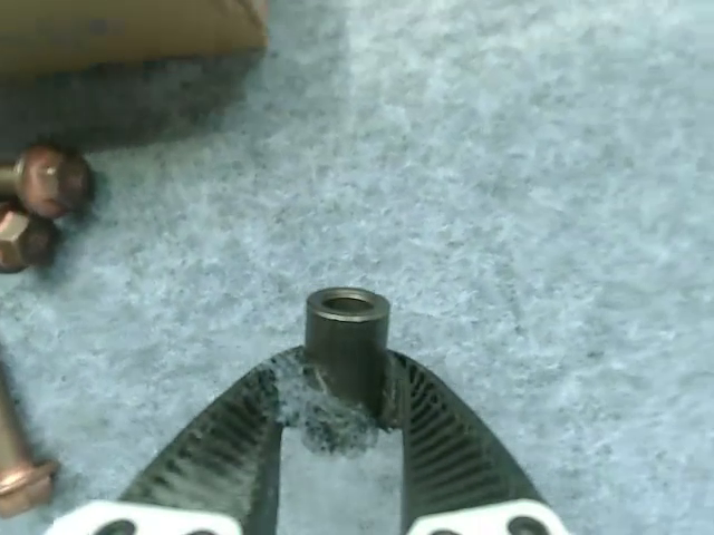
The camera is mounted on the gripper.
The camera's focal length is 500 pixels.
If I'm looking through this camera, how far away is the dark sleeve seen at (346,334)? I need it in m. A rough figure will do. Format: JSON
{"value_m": 0.10}

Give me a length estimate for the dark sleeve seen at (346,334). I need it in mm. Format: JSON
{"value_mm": 24}

